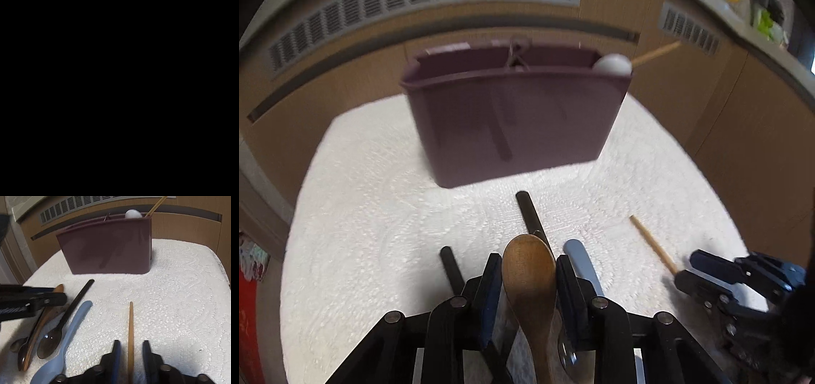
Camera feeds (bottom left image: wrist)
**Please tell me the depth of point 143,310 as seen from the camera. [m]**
0.165 m.

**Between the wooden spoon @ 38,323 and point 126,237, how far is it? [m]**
0.187 m.

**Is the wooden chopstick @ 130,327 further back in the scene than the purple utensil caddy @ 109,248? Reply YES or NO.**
NO.

